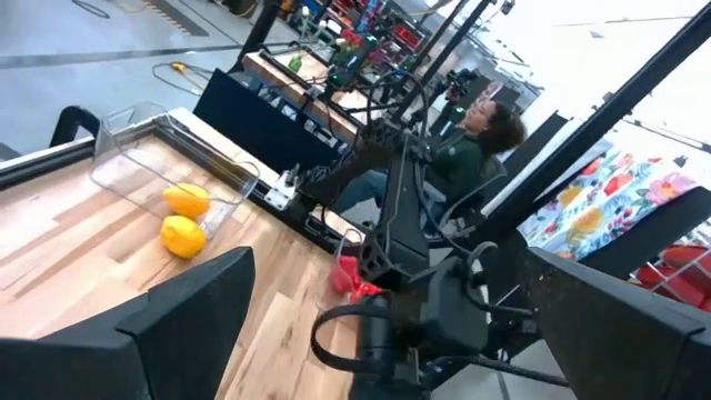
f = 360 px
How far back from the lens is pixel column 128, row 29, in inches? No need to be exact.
Roughly 123 inches

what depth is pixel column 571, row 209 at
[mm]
Roughly 3132 millimeters

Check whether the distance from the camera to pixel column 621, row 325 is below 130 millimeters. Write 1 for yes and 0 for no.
1

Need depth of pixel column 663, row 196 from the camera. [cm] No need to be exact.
Roughly 234 centimeters

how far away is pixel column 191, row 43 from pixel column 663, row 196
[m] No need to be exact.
Roughly 4.34 meters

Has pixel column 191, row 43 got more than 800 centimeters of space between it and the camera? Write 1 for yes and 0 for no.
0

